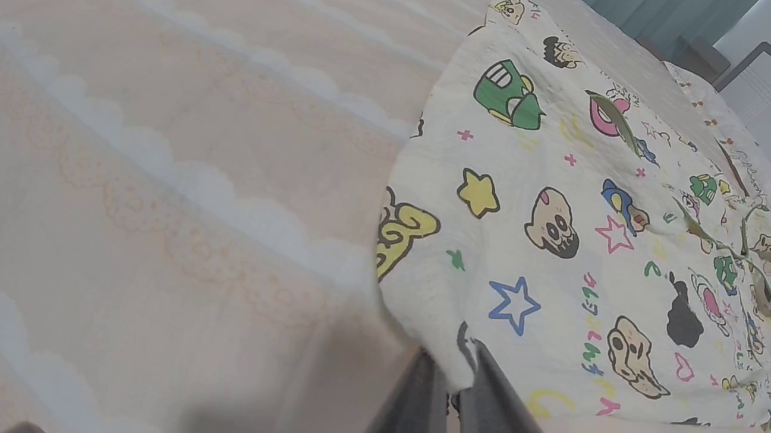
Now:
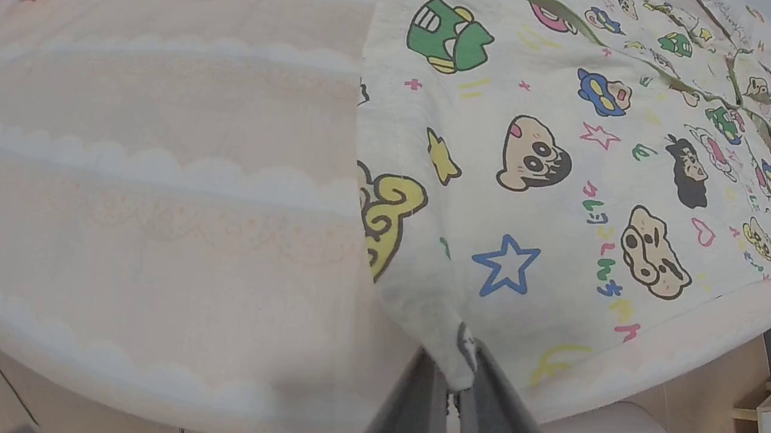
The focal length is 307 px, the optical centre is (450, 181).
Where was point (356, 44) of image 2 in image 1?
[324, 199]
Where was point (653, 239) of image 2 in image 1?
moved
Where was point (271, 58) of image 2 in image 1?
[193, 191]
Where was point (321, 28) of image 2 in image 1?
[286, 154]
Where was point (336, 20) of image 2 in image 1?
[313, 143]
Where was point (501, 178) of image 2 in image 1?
moved
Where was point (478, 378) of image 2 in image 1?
on the gripper
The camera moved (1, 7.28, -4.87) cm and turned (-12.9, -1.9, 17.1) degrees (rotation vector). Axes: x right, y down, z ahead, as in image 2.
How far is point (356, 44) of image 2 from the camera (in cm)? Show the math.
In image 1: (324, 199)
Lens distortion: too large to triangulate
Estimated depth ≈ 16.1 cm
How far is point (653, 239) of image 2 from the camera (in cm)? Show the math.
In image 1: it moved, so can't triangulate
Estimated depth ≈ 14.2 cm
